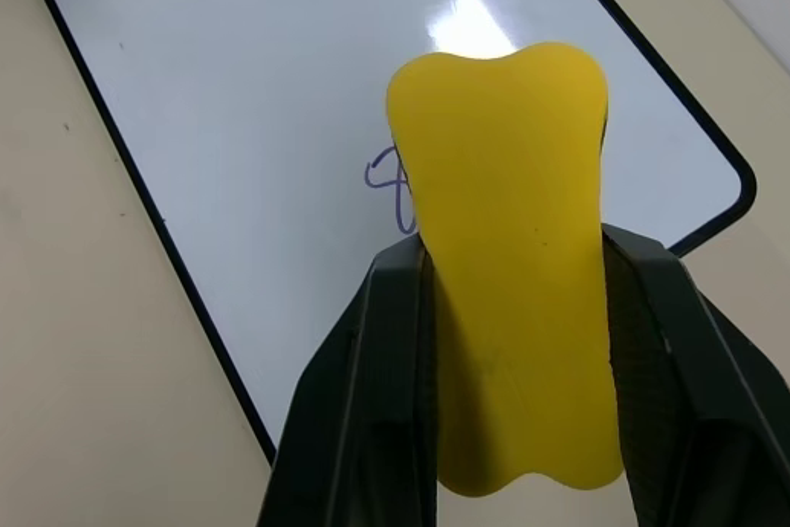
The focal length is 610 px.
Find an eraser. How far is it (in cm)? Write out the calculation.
Location: (508, 283)
Endpoints: (494, 58), (522, 475)
Apparent size = √((522 - 494)² + (475 - 58)²) = 418 px
Physical size ≈ 6.2 cm
Distance from the camera = focal length · physical size / apparent size = 610 · 6.2 / 418 = 9.0 cm
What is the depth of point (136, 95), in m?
0.26
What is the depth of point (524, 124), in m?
0.09
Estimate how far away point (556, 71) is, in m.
0.09
